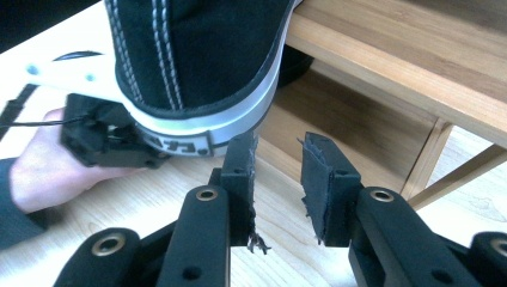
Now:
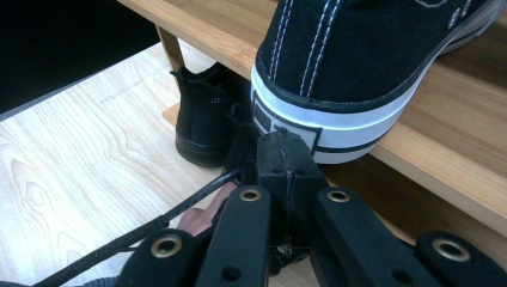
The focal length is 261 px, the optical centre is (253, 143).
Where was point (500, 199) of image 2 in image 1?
[344, 48]
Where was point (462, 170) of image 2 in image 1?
[324, 35]
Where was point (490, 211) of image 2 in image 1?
[336, 55]
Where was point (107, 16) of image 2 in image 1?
out of view
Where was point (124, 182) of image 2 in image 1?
hidden
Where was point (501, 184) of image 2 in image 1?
[347, 41]
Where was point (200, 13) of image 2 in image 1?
out of view
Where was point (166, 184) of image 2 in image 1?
hidden
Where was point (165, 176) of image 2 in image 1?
hidden
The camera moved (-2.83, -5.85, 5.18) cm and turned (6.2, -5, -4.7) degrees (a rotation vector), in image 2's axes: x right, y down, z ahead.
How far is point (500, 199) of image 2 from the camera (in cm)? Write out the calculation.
Same point in image 1: (344, 48)
Lens distortion: small
With the camera's turn undone = (344, 48) rotated by (-6.2, 5, 4.7) degrees = (374, 85)
Disparity in x = 374 - 500 = -126 px
Pixels from centre = 374 - 253 = 121 px
Depth = (focal length · move right - pixels from centre · move ahead) / disparity = (261 · (-2.83) - 121 · 5.18) / (-126) = (-738.63 - 626.78) / (-126) = -1365.41 / (-126) = 10.8 cm
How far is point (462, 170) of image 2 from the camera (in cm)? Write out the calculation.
Same point in image 1: (324, 35)
Lens distortion: small
With the camera's turn undone = (324, 35) rotated by (-6.2, 5, 4.7) degrees = (353, 71)
Disparity in x = 353 - 462 = -109 px
Pixels from centre = 353 - 253 = 100 px
Depth = (focal length · move right - pixels from centre · move ahead) / disparity = (261 · (-2.83) - 100 · 5.18) / (-109) = (-738.63 - 518) / (-109) = -1256.63 / (-109) = 11.5 cm
